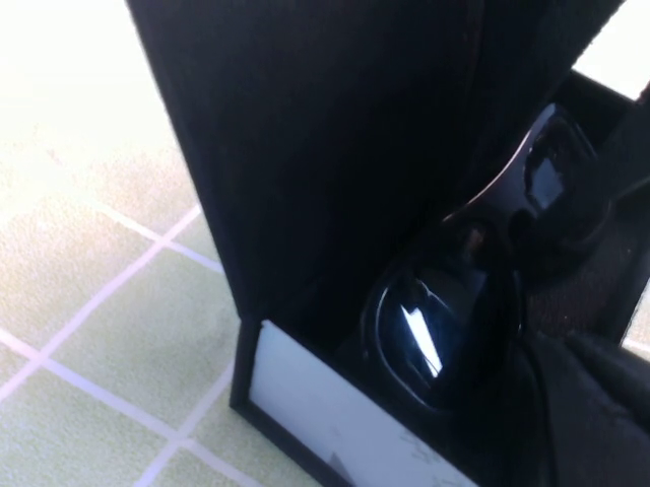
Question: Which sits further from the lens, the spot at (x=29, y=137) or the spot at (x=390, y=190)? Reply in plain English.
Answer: I think the spot at (x=29, y=137).

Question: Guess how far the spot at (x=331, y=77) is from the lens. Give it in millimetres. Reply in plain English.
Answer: The spot at (x=331, y=77) sits about 107mm away.

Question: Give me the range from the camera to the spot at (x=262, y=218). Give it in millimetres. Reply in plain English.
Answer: 111mm.

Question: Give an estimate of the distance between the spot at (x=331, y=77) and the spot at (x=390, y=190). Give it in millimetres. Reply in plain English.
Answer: About 49mm.

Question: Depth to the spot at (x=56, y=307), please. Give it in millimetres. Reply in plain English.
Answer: Looks like 159mm.

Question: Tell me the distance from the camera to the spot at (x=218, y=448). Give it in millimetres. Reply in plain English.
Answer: It's roughly 143mm from the lens.

